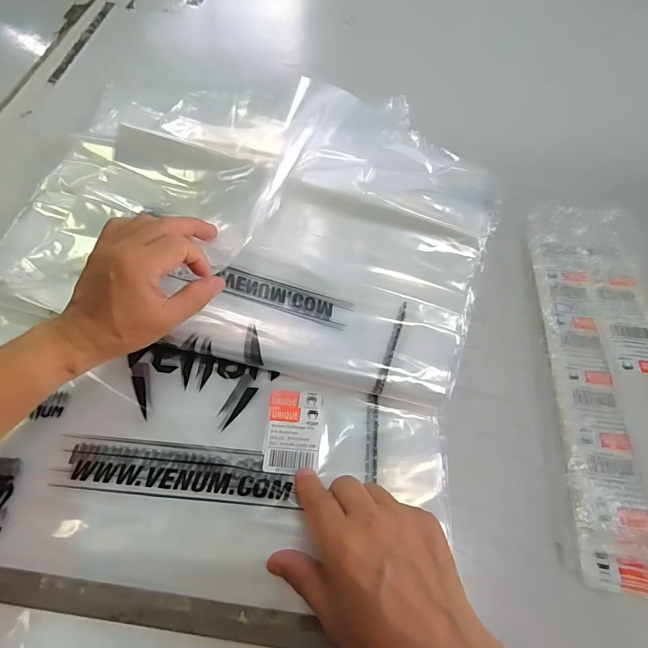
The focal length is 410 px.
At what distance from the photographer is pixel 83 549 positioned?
0.959 feet

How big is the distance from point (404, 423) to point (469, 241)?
8.09 inches

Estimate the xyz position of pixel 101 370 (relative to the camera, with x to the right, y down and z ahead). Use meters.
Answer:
(-0.203, 0.042, 0.370)

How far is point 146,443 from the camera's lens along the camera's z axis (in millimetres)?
335

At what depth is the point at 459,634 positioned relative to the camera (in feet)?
0.732

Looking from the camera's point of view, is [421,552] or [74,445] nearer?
[421,552]

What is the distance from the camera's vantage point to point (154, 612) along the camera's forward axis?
0.273m

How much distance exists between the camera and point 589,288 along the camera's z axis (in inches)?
16.10

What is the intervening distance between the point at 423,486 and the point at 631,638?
0.161m

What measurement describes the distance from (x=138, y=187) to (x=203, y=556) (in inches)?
15.74

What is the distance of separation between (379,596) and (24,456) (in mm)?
292

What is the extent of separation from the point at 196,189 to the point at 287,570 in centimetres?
41.1

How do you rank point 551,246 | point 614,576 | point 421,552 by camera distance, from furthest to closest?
point 551,246
point 614,576
point 421,552

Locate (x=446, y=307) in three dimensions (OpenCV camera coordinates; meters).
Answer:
(0.120, -0.016, 0.398)

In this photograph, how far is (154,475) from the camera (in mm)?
321

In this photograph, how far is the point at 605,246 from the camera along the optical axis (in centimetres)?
42.5

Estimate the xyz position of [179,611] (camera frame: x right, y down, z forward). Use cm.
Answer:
(-9.8, 19.4, 27.4)

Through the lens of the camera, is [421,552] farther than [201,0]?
No

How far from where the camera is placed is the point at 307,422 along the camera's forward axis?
0.348 metres

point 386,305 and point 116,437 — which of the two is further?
point 386,305

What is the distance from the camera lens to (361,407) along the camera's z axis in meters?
0.353

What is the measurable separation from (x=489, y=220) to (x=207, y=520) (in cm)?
38.8

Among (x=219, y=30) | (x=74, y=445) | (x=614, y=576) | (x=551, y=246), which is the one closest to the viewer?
(x=614, y=576)
